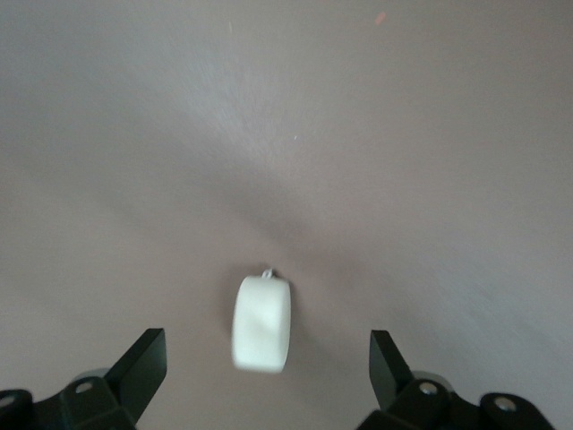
Along its longest axis, how long is the bun, in centimetres? Format: JSON
Answer: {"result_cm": 6.8}
Teleop here, how wide is the bun so I can set the jaws, in centimetres? Format: JSON
Answer: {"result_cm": 4.0}
How far back from the lens is the bun, in centimetres? Format: JSON
Answer: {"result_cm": 22.8}
